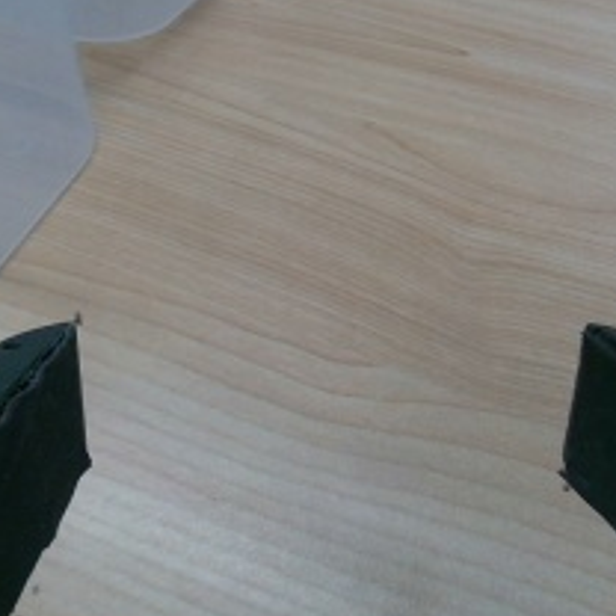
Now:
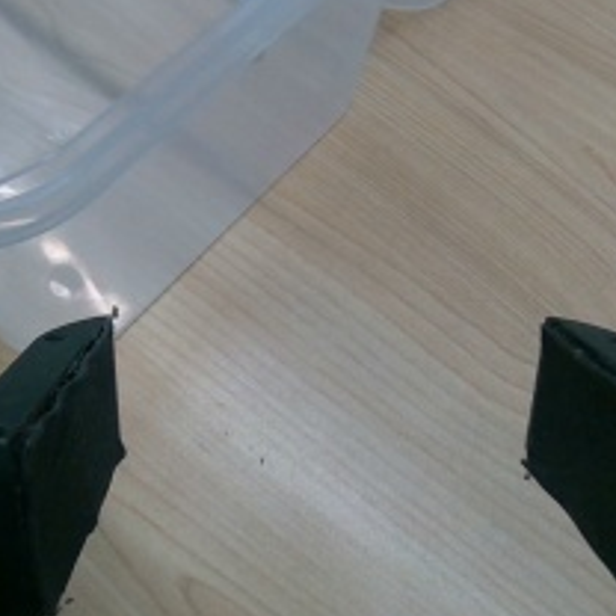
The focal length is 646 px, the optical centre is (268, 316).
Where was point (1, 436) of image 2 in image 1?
on the gripper
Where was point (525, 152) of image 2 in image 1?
[301, 145]
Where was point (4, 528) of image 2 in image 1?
on the gripper
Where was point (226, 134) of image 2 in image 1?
out of view
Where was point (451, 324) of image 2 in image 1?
[254, 347]
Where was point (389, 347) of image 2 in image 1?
[181, 396]
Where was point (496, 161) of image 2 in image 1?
[270, 162]
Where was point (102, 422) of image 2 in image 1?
on the gripper
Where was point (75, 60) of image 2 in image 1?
out of view
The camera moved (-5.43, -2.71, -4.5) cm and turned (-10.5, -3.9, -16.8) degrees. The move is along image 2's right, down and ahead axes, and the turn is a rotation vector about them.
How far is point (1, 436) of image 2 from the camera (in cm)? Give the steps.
Same point in image 1: it moves with the camera, so can't triangulate
Estimated depth ≈ 6.8 cm
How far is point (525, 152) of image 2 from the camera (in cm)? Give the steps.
Same point in image 1: (301, 145)
Lens distortion: small
Without the rotation = (301, 145) rotated by (10.5, 3.9, 16.8) degrees = (419, 35)
Shift in y = 35 − 152 = -117 px
Pixels from centre = 35 − 316 = -281 px
Depth = (focal length × move down − pixels from centre × move ahead) ÷ shift = (646 × (-2.71) − (-281) × (-4.5)) ÷ (-117) = (-1750.66 − 1264.5) ÷ (-117) = -3015.16 ÷ (-117) = 25.8 cm
